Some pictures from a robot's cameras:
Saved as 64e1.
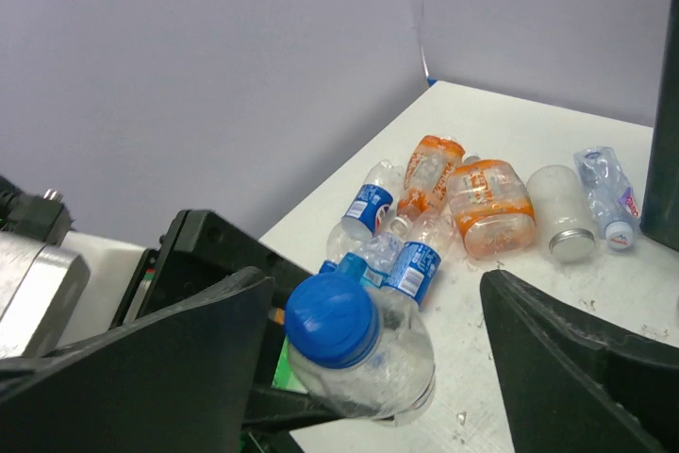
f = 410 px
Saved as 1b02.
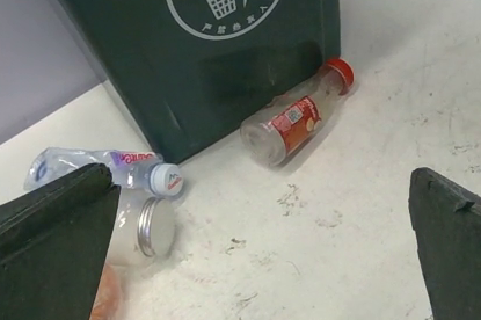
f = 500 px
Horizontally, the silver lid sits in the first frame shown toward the right.
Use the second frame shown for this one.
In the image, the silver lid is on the left.
